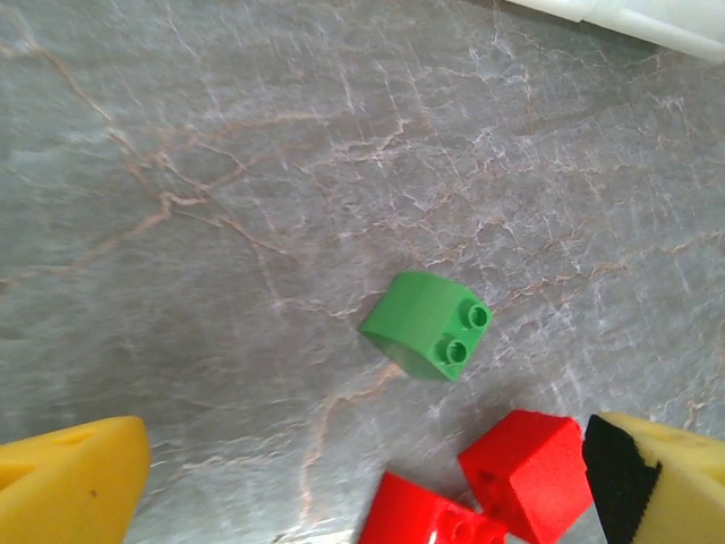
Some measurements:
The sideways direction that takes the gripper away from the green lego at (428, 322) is left.
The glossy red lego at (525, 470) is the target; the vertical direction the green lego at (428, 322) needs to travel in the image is down.
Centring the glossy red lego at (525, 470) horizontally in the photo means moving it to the left.
